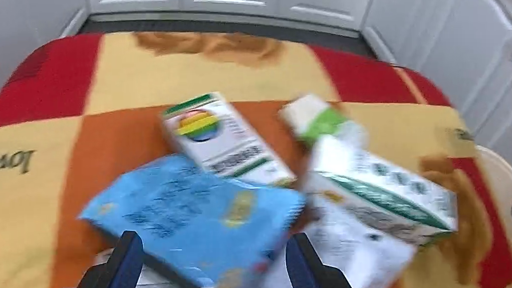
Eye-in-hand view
- camera depth of the small green-and-white box seen at (x=311, y=119): 25 centimetres
- checked cloth (x, y): (x=28, y=199)
- rainbow box pixel: (x=223, y=144)
